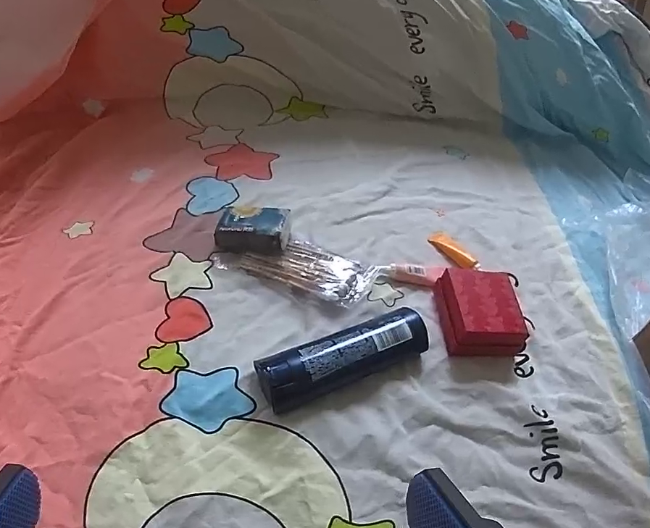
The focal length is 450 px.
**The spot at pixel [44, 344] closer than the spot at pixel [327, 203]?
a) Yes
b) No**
a

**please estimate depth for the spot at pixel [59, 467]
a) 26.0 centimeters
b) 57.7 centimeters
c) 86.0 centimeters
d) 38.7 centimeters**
a

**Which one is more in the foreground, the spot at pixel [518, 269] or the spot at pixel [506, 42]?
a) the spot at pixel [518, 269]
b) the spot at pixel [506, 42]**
a

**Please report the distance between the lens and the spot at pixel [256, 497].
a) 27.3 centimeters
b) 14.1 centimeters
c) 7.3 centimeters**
a

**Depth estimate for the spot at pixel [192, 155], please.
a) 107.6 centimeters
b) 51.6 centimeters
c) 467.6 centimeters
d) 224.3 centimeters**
b

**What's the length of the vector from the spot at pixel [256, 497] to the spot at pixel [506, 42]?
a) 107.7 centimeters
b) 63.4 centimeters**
b

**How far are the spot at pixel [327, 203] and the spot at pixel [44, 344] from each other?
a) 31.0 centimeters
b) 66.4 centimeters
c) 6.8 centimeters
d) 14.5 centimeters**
a

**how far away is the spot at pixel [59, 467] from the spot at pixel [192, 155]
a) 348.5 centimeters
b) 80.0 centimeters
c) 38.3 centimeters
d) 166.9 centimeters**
c

